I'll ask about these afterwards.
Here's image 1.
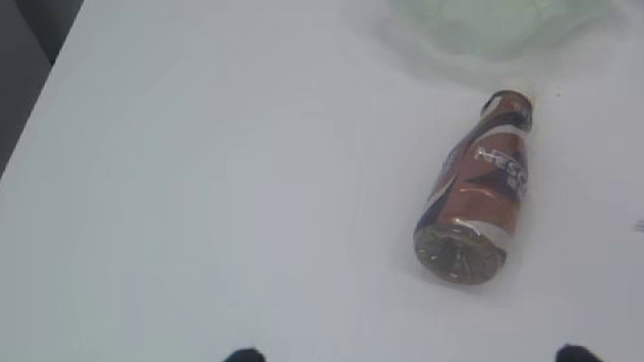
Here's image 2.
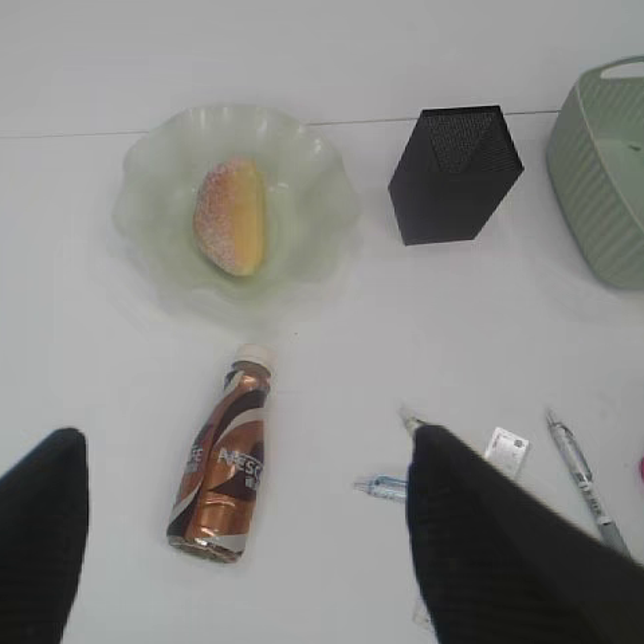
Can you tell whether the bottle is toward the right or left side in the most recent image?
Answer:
left
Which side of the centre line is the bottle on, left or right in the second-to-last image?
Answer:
right
